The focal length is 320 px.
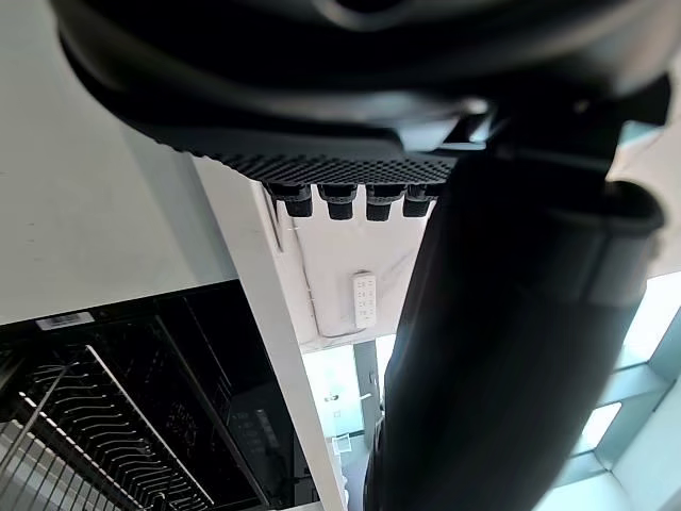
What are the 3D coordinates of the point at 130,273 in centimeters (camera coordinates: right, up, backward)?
(-22.8, -0.2, -32.2)

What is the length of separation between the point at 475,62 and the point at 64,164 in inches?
13.47

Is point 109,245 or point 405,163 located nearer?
point 405,163

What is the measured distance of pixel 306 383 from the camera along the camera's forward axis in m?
0.416

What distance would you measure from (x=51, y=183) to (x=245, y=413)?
1.192 feet

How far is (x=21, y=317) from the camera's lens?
322 millimetres

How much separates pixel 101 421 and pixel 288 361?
28.8 cm

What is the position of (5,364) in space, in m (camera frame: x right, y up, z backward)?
(-0.385, -0.103, -0.339)

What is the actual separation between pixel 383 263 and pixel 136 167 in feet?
2.722

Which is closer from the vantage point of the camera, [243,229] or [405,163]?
[405,163]

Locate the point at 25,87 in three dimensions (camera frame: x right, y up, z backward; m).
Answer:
(-0.244, 0.135, -0.225)

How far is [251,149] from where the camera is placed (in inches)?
2.36

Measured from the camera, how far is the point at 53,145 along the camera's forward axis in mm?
250

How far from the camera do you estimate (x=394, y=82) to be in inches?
1.70

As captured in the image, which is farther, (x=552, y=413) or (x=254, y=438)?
(x=254, y=438)

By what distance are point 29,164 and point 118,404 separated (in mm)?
320

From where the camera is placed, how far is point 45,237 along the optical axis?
0.940 feet

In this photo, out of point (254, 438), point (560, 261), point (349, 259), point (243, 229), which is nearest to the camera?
point (560, 261)

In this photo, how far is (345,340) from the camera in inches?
47.28

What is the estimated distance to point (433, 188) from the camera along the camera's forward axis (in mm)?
108

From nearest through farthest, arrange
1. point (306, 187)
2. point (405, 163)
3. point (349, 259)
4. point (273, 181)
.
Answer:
point (405, 163) → point (273, 181) → point (306, 187) → point (349, 259)

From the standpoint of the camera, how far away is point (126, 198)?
0.283 metres
